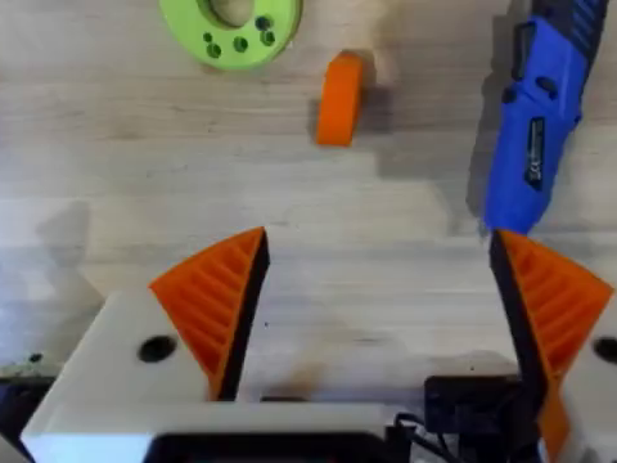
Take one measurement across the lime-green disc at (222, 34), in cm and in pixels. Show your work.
True size ≈ 8.0 cm
Opposite edges: (172, 34), (293, 34)
Size in pixels = 293 - 172 = 121 px
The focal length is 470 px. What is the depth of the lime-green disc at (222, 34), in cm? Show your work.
Depth = focal length * true size / size in pixels = 470 * 8.0 / 121 = 31.1 cm
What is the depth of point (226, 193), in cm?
38.1
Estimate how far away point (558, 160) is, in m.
0.323
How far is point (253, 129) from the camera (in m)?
0.356
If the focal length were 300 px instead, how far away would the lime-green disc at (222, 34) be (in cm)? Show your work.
Depth = focal length * true size / size in pixels = 300 * 8.0 / 121 = 19.8 cm
